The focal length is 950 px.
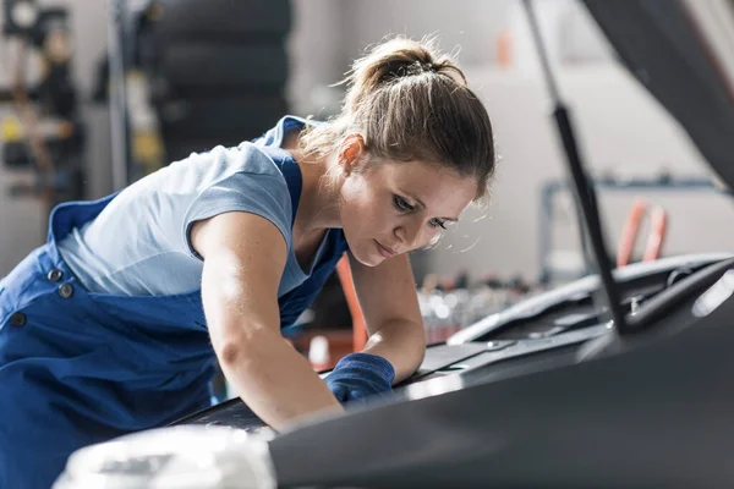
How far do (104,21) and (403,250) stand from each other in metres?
5.46

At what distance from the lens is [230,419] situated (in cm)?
112

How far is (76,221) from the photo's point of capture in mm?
1492

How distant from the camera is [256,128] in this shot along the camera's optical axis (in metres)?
4.82

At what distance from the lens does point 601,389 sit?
82cm

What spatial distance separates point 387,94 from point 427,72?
0.07 m

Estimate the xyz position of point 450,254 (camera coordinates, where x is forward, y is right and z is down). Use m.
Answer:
(6.32, 0.56, 0.07)

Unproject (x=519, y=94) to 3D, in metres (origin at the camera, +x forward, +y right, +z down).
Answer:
(5.91, 0.95, -0.93)

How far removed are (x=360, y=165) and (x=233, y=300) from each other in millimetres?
332

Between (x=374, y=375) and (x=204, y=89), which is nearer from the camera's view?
(x=374, y=375)

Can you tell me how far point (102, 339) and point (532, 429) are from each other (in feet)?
2.48

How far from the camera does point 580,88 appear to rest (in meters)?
5.62

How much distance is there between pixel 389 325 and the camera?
1.50 meters

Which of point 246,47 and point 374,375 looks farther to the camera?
point 246,47

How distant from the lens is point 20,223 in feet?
19.1

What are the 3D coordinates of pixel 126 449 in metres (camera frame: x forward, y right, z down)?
(0.73, -0.18, 0.16)

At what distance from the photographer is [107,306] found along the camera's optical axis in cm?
135

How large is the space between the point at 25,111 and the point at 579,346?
4569 millimetres

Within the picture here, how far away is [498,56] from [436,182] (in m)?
5.27

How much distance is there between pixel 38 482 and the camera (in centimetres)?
131

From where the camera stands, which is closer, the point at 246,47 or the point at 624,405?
the point at 624,405

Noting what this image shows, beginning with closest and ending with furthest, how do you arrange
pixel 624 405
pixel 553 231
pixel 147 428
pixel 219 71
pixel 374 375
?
1. pixel 624 405
2. pixel 374 375
3. pixel 147 428
4. pixel 219 71
5. pixel 553 231

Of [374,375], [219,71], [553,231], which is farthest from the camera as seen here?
[553,231]
